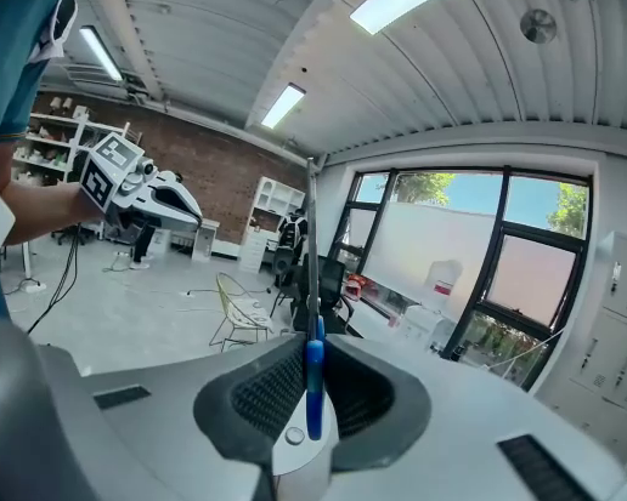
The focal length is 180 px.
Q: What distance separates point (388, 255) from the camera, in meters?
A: 2.86 meters from the camera.
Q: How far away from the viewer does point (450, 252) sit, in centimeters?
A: It's 204 centimeters away.
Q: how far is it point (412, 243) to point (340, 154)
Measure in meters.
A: Roughly 2.60 meters.
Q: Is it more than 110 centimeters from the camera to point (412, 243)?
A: yes
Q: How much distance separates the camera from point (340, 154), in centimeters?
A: 385 centimeters, roughly.
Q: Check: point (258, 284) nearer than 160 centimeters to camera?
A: no
